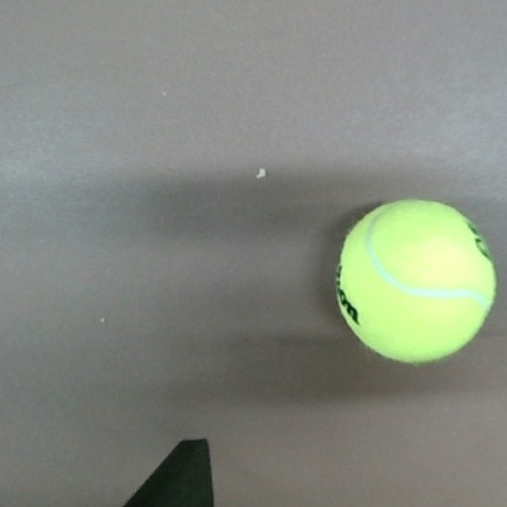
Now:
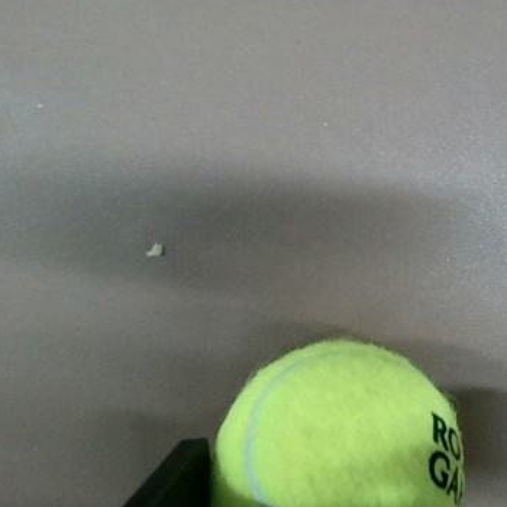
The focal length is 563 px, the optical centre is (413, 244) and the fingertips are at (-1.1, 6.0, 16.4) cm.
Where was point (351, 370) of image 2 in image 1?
[415, 211]
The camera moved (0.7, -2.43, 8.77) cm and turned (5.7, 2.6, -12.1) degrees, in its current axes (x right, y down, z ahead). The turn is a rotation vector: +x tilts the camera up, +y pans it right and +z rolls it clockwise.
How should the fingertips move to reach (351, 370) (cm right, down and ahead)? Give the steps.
Same point in image 1: (415, 211)
Lens distortion: small
Corrected for the turn = (415, 211) rotated by (-5.7, -2.6, 12.1) degrees = (391, 265)
Shift in y = 265 − 370 = -105 px
Pixels from centre = 265 − 244 = 21 px
Depth = (focal length × move down − pixels from centre × move ahead) ÷ shift = (563 × (-2.43) − 21 × 8.77) ÷ (-105) = (-1368.09 − 184.17) ÷ (-105) = -1552.26 ÷ (-105) = 14.8 cm
Right of the camera = (x − centre x) × depth ÷ focal length = (351 − 413) × 14.8 ÷ 563 = -1.6 cm
Down from the camera = (y − centre y) × depth ÷ focal length = (370 − 244) × 14.8 ÷ 563 = 3.3 cm
From the fingertips = (right, down, depth) − fingertips = (-1.6, 3.3, 14.8) − (-1.1, 6.0, 16.4) = (-0.5, -2.7, -1.6) cm
Would closing now pinch that exact spot? no
